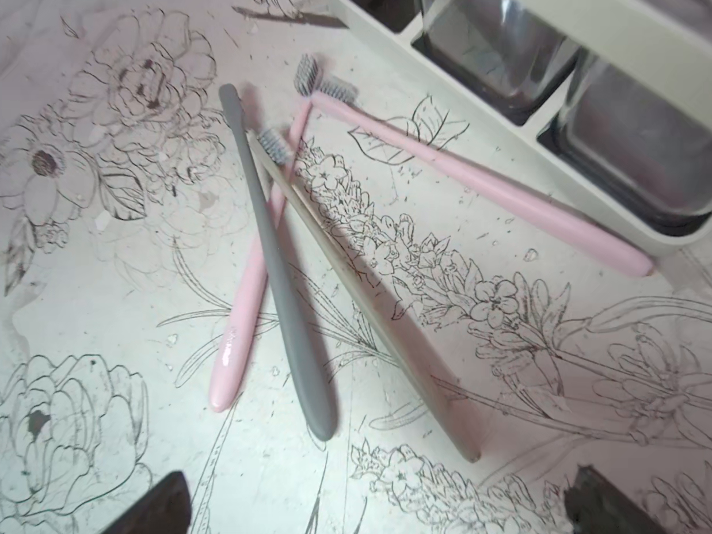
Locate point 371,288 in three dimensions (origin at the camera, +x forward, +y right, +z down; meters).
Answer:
(0.196, 0.008, 0.010)

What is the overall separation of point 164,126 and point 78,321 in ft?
0.395

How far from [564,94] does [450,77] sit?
2.09 inches

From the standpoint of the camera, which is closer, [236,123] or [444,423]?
[444,423]

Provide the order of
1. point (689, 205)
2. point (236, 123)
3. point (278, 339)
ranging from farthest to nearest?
point (236, 123) > point (278, 339) > point (689, 205)

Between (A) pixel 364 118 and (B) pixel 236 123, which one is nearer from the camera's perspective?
(A) pixel 364 118

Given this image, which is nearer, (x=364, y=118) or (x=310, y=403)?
(x=310, y=403)

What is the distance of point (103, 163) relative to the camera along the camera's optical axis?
258mm

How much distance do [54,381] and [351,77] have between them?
23.8cm

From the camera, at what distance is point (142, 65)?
264 millimetres

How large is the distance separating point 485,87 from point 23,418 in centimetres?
30.7

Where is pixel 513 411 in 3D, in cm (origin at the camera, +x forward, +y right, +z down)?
(16.8, 7.0, 6.0)

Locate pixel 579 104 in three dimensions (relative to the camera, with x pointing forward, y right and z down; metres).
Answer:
(0.164, 0.097, -0.066)

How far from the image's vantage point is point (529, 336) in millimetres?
172

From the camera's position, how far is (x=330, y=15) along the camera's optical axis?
0.769ft

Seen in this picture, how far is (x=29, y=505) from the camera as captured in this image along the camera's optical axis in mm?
225

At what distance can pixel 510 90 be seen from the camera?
0.178 meters

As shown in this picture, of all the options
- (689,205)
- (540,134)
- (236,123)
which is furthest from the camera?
(236,123)

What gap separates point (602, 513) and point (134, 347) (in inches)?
9.05

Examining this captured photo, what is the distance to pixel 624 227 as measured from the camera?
0.162m

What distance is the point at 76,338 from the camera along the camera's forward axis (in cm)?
23.7

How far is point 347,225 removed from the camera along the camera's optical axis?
0.206 metres

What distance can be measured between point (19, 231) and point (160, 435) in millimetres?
164
